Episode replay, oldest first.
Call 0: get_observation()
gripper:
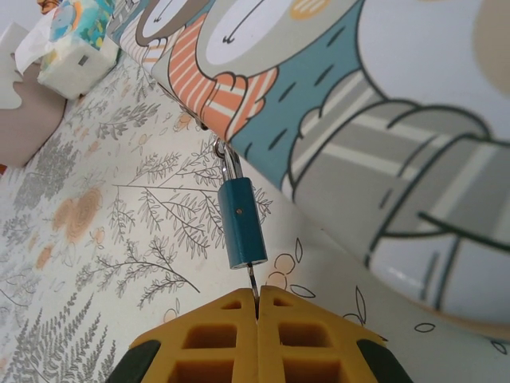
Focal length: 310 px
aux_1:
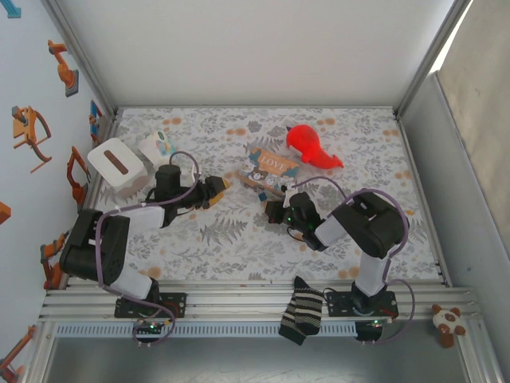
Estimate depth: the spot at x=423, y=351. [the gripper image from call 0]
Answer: 3.3 in
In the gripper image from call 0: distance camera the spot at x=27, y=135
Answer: 15.7 in
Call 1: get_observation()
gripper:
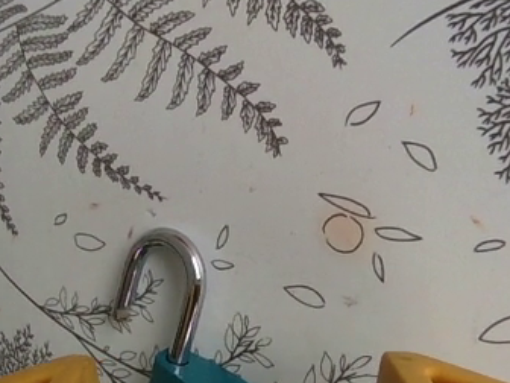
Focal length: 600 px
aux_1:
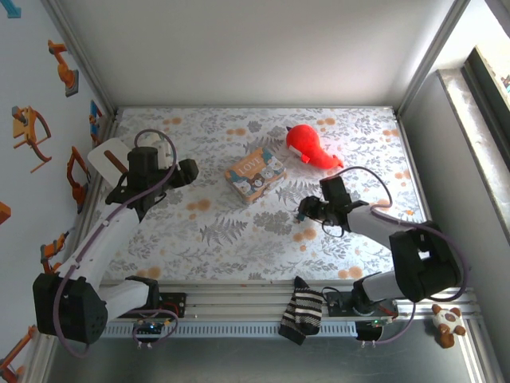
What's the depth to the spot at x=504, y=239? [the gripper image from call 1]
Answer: 3.9 in
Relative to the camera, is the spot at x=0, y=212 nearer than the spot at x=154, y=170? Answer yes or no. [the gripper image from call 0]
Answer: no
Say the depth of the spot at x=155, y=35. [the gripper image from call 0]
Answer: 3.6 in
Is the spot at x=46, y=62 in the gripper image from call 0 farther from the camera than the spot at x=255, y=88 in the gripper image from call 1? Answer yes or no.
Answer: yes
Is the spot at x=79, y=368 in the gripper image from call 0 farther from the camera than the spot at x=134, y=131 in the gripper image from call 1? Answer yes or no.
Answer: yes
